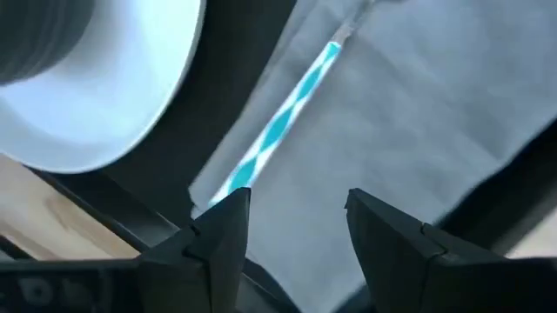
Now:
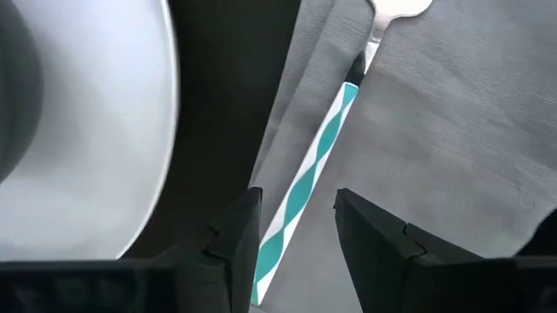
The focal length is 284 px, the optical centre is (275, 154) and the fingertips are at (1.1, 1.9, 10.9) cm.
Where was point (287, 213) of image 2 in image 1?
[262, 144]
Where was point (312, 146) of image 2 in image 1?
[294, 91]
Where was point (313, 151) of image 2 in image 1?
[294, 96]
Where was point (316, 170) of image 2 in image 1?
[292, 112]
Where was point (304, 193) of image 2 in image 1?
[279, 129]
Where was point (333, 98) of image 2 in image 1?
[319, 53]
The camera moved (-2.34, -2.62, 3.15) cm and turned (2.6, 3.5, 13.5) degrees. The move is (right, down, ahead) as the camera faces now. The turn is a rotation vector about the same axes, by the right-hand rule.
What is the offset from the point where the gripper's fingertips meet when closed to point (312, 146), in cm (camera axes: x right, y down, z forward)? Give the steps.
Same point in image 1: (294, 91)
Lens distortion: small
Corrected for the turn = (294, 91) rotated by (-2.6, -3.5, -13.5) degrees = (263, 104)
Shift in x = 263 − 312 = -49 px
Pixels from centre = 263 − 275 = -12 px
Depth = (focal length × move right − pixels from centre × move ahead) / shift = (284 × (-2.34) − (-12) × 3.15) / (-49) = (-664.56 − (-37.8)) / (-49) = -626.76 / (-49) = 12.8 cm
Right of the camera = (x − centre x) × depth / focal length = (312 − 275) × 12.8 / 284 = 1.7 cm
Down from the camera = (y − centre y) × depth / focal length = (146 − 154) × 12.8 / 284 = -0.4 cm
From the fingertips = (right, down, depth) − fingertips = (1.7, -0.4, 12.8) − (1.1, 1.9, 10.9) = (0.6, -2.3, 1.9) cm
Would closing now pinch that exact spot? no
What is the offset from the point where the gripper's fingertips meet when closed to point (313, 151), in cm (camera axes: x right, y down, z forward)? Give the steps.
Same point in image 1: (294, 96)
Lens distortion: small
Corrected for the turn = (294, 96) rotated by (-2.6, -3.5, -13.5) degrees = (264, 108)
Shift in x = 264 − 313 = -49 px
Pixels from centre = 264 − 275 = -11 px
Depth = (focal length × move right − pixels from centre × move ahead) / shift = (284 × (-2.34) − (-11) × 3.15) / (-49) = (-664.56 − (-34.65)) / (-49) = -629.91 / (-49) = 12.9 cm
Right of the camera = (x − centre x) × depth / focal length = (313 − 275) × 12.9 / 284 = 1.7 cm
Down from the camera = (y − centre y) × depth / focal length = (151 − 154) × 12.9 / 284 = -0.1 cm
From the fingertips = (right, down, depth) − fingertips = (1.7, -0.1, 12.9) − (1.1, 1.9, 10.9) = (0.6, -2.0, 2.0) cm
Would closing now pinch that exact spot? no
